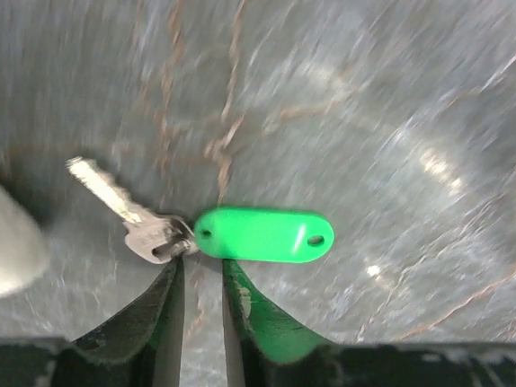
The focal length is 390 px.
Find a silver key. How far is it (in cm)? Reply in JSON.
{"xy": [160, 235], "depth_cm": 13.6}
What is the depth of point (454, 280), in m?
0.152
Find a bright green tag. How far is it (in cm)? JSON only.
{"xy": [247, 233], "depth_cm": 13.3}
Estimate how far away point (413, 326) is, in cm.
17.3
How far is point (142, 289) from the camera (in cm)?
16.1
